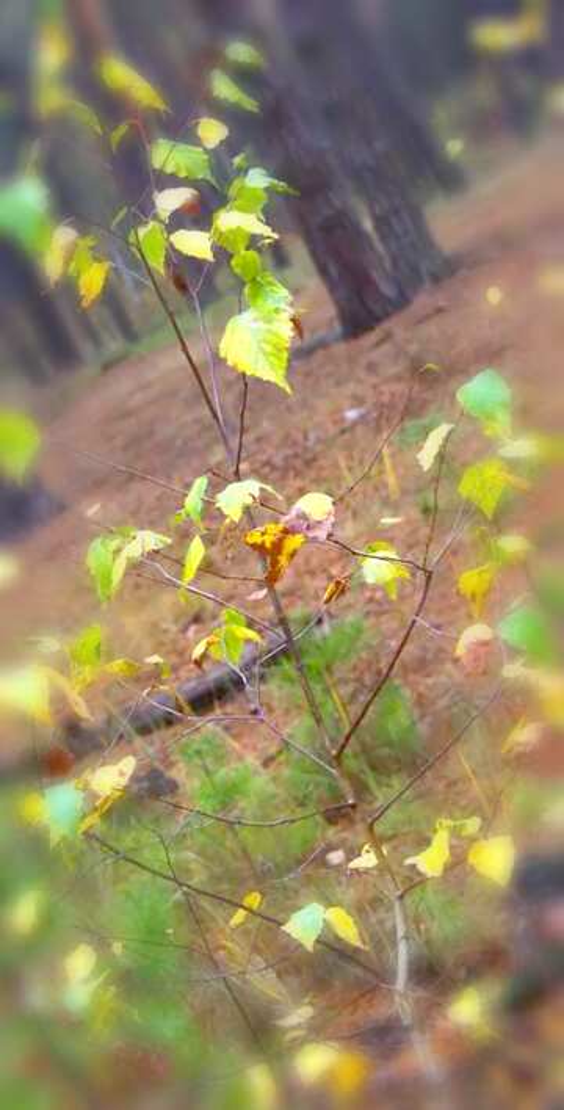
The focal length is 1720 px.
Operator: Does the green leaf at [259, 345] stretch wider than 9 centimetres? Return a boolean.
Robot: False
Operator: What's the z-distance of the yellow leaf at [129, 83] from the camera?
Robot: Roughly 104.6 centimetres
Operator: Measure the straight-line distance from the green leaf at [259, 345] to the yellow leaf at [129, 83].
Robot: Roughly 19.3 centimetres
Operator: What is the true length of the yellow leaf at [129, 83], not its size in pixels?
Robot: Roughly 5.1 centimetres
